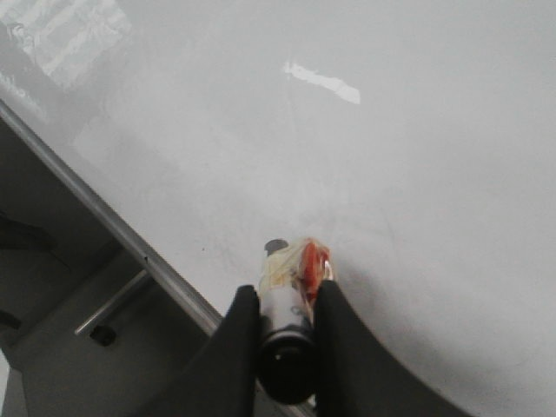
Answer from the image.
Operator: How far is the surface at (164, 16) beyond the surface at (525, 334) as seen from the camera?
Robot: Approx. 12.7 cm.
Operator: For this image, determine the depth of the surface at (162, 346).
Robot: Approx. 131.2 cm.
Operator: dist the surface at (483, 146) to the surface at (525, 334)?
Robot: Approx. 8.6 cm.
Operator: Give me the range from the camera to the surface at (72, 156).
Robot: Approx. 43.7 cm.
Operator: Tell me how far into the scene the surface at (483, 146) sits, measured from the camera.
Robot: Approx. 19.3 cm.
